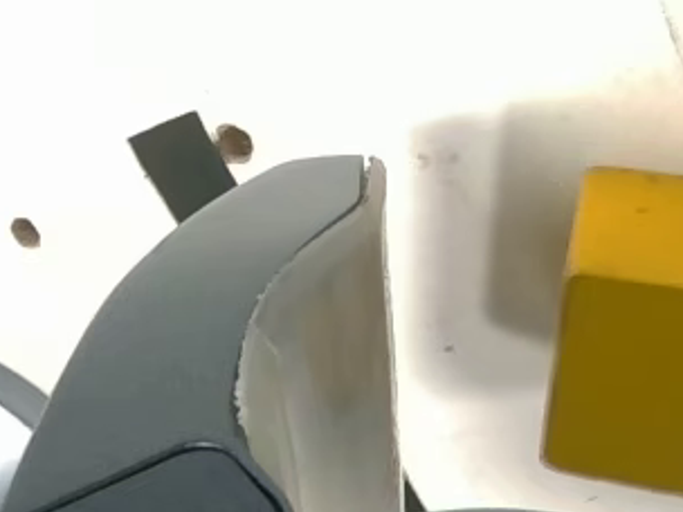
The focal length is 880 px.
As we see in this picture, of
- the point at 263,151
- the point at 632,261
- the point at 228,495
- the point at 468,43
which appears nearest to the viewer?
the point at 228,495

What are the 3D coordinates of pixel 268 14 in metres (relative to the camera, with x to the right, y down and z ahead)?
(-0.014, -0.046, 0.168)

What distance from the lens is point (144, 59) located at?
18.1cm

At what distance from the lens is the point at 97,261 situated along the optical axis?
21.3 centimetres

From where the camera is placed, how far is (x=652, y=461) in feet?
0.467

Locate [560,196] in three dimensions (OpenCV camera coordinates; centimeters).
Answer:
(4.2, -1.1, 16.8)

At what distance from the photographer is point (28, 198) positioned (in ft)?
0.688

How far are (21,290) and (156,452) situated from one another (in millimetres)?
163

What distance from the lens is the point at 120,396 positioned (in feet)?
0.270

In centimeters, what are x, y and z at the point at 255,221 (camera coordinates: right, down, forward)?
(-1.0, -0.4, 10.2)

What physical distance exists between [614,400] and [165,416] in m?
0.085

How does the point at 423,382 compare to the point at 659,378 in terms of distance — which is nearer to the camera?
the point at 659,378

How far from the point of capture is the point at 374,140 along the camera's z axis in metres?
0.174

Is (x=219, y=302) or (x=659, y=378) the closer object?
(x=219, y=302)

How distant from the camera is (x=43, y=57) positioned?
188 mm

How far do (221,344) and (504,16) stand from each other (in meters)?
0.095

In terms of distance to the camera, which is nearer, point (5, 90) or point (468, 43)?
point (468, 43)

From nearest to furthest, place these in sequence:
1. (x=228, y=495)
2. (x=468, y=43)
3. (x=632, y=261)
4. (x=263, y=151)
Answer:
(x=228, y=495), (x=632, y=261), (x=468, y=43), (x=263, y=151)

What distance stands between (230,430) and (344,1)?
10.6 centimetres

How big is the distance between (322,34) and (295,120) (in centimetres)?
1.9

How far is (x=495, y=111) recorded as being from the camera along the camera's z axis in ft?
0.536

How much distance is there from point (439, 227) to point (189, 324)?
0.098 m

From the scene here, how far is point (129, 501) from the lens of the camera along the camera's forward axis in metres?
0.072
